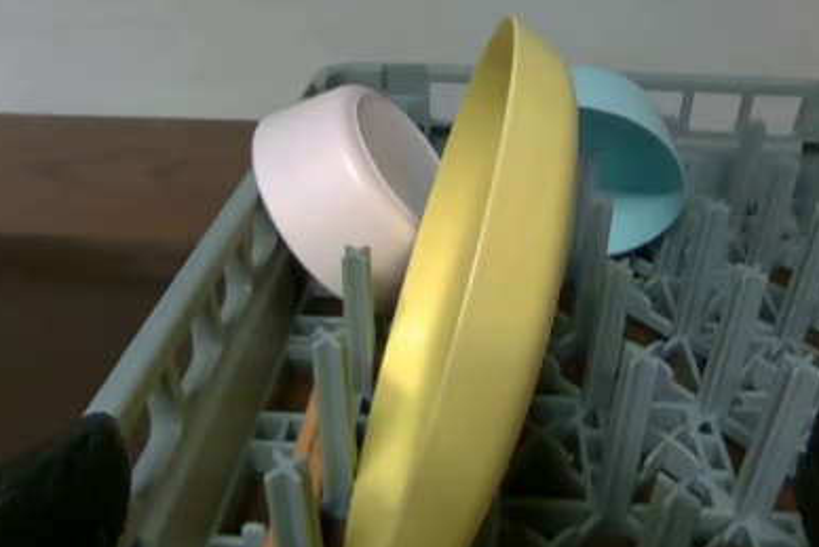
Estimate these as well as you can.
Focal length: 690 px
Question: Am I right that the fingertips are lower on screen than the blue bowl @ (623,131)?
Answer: yes

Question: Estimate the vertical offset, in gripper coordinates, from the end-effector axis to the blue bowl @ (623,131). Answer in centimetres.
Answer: 3.0 cm down

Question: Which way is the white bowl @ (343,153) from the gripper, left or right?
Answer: left

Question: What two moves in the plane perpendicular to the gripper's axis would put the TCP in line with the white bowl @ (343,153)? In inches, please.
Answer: 2.0 in to the left, then 1.1 in down

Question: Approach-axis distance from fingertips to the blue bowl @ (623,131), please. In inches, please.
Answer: 10.1 in

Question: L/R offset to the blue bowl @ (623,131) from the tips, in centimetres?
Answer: 8.3 cm to the right

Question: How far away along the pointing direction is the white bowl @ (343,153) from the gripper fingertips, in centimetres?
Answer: 21.8 cm

